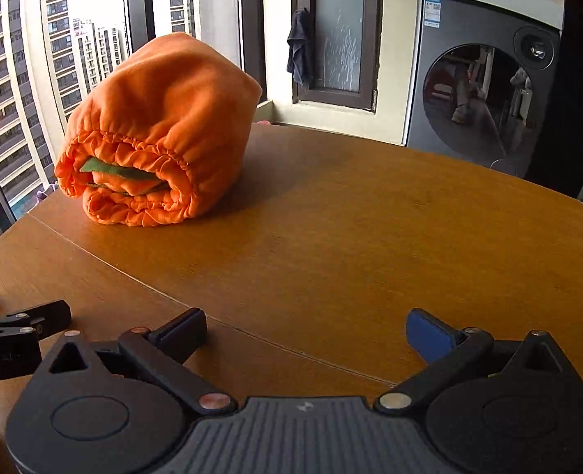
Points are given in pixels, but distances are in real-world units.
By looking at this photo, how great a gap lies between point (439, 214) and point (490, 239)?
0.159 feet

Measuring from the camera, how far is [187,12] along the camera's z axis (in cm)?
126.1

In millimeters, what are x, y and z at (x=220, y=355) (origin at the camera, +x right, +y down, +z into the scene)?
(-37, 61, 149)

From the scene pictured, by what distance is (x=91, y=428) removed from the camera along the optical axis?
0.043m

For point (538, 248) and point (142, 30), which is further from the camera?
point (142, 30)

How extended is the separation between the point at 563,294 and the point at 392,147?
24.3 cm

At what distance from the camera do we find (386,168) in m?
0.293

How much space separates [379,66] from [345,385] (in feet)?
4.882

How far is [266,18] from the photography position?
1.319 metres

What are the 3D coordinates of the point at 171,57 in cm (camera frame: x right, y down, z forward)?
(-10.7, -15.7, 22.3)

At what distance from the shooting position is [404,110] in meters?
1.323

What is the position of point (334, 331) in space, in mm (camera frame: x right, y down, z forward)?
(23, 50, 159)

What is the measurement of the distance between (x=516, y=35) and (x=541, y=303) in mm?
1303

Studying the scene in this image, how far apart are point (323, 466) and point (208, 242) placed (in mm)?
189

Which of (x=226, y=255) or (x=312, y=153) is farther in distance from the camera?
(x=312, y=153)

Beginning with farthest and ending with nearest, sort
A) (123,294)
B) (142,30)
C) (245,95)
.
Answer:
(142,30), (245,95), (123,294)

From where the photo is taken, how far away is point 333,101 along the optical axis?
1490 mm

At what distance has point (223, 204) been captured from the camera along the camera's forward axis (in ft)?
0.826

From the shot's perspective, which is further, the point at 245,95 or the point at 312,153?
the point at 312,153

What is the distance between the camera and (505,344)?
0.078 meters

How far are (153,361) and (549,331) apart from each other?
0.714 feet

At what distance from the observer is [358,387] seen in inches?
5.24

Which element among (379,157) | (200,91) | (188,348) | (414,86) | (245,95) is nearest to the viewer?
(188,348)
